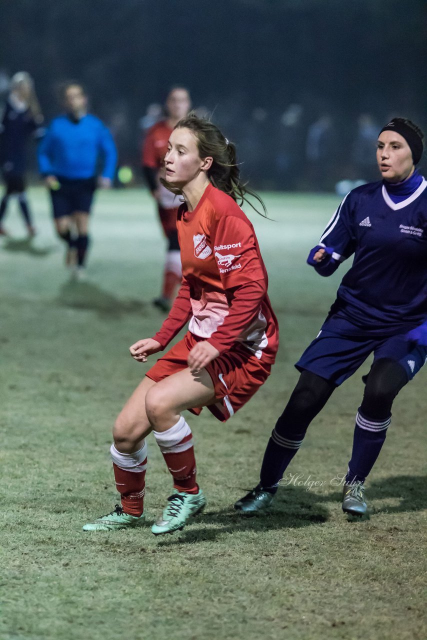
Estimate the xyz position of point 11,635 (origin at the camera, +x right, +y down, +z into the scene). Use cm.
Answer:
(-60, 94, 522)

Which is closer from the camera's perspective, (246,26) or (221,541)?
(221,541)

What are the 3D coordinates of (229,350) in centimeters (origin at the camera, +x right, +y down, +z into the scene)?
(7, 12, 706)

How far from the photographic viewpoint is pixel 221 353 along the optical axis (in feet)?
21.2

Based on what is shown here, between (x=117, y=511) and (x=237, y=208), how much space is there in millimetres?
1350

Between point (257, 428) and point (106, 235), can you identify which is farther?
point (106, 235)

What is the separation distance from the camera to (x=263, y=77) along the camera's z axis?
5350cm

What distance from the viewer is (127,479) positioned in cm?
703

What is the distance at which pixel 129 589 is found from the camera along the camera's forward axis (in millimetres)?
5902

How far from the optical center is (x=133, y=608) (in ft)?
18.5

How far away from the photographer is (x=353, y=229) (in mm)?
7848

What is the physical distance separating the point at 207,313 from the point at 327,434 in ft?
11.4

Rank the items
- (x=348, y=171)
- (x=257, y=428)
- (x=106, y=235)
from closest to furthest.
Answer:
(x=257, y=428) → (x=106, y=235) → (x=348, y=171)

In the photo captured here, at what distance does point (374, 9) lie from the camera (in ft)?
171

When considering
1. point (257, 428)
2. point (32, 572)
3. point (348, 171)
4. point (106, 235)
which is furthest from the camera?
point (348, 171)

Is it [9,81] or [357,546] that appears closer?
[357,546]

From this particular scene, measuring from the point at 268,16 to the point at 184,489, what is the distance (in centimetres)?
4762

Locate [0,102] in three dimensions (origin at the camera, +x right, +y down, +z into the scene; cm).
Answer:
(-607, -619, 4997)

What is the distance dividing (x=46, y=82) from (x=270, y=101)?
22.4 feet

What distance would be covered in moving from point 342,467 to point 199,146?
274 centimetres

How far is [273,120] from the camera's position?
52.9 metres

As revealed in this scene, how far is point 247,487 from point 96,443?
1.41 m

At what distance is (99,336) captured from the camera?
15.4 m
